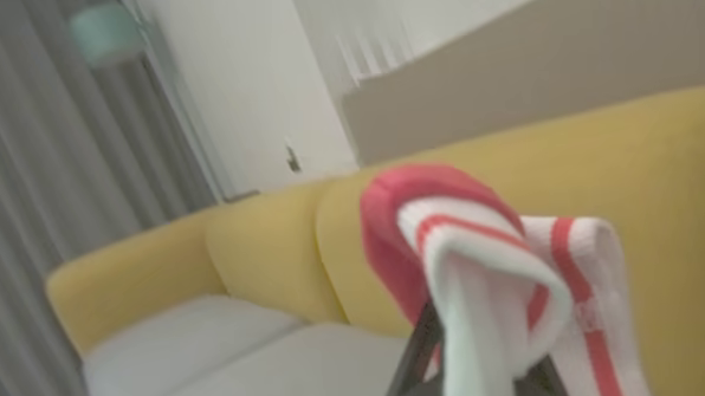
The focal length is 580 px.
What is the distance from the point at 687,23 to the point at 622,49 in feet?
0.41

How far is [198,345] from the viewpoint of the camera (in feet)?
5.65

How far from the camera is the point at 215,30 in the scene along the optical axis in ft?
8.19

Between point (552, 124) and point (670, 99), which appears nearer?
point (670, 99)

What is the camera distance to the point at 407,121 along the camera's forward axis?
1.58 metres

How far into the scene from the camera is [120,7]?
3022 mm

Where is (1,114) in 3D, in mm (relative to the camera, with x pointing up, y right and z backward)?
(402, -1706, -3272)

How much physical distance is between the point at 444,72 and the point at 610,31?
1.582 feet

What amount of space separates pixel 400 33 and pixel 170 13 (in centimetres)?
142.6

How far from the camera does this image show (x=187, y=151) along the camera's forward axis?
11.895 ft

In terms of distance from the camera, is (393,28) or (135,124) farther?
(135,124)

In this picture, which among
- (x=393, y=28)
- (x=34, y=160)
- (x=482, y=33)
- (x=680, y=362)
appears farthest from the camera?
(x=34, y=160)

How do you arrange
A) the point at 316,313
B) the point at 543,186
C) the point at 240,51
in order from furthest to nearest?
the point at 240,51, the point at 316,313, the point at 543,186

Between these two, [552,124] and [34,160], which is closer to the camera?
[552,124]

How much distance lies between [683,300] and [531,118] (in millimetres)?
633

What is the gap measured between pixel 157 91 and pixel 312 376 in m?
2.82

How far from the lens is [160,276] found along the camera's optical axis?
2596 mm

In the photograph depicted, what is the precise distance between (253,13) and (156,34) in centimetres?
134.9

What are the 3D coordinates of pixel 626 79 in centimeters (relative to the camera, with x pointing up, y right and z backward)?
(20.6, 46.2, -93.6)

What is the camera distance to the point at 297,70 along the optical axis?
1984mm

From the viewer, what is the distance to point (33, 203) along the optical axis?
3.28 meters

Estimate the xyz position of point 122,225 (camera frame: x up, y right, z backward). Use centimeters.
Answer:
(-16.0, -122.2, -343.4)

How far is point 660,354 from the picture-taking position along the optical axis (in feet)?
2.11
